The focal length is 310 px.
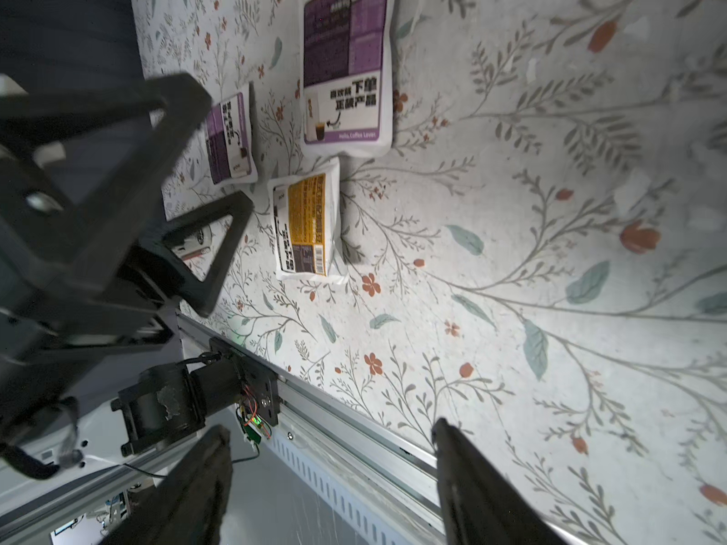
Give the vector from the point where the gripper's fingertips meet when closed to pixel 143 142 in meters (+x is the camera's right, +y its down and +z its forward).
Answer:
(-0.072, -0.093, 0.008)

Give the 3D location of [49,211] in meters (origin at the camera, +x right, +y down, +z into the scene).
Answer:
(-0.094, -0.017, 0.083)

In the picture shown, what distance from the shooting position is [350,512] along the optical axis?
1.041 feet

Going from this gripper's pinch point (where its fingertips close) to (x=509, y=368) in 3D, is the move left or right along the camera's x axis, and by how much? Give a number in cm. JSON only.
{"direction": "right", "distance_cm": 9.2}

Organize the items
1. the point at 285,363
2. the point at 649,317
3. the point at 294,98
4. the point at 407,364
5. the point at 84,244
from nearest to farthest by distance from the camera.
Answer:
the point at 84,244 → the point at 649,317 → the point at 407,364 → the point at 294,98 → the point at 285,363

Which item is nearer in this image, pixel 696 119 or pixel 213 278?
pixel 696 119

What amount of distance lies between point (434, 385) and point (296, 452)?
0.780 ft

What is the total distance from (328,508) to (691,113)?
40.8cm

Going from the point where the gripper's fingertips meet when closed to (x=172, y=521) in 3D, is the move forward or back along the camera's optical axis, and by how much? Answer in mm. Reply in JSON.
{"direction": "back", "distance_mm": 35}

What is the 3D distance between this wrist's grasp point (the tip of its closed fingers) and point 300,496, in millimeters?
369

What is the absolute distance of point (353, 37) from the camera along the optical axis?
0.677 feet

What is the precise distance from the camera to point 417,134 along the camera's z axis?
20.2 centimetres

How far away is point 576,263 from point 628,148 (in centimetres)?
5.0

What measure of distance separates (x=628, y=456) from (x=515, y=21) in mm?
204

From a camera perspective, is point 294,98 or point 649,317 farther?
point 294,98

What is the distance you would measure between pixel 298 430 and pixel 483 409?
23.7 centimetres

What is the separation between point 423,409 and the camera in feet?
0.769

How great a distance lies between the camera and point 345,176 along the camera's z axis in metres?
0.247

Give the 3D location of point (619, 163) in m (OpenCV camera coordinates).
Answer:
(0.110, -0.044, 0.143)

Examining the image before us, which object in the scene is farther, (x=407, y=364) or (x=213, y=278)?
(x=407, y=364)

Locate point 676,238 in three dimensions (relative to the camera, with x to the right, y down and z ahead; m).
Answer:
(0.126, -0.013, 0.136)

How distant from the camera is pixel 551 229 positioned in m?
0.163

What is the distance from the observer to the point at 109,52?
20.37 inches

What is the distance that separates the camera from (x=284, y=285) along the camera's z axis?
0.332 m

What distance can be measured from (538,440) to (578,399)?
0.113ft

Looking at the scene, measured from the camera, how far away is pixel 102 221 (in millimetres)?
89

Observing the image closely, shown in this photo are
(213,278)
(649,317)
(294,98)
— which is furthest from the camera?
(294,98)
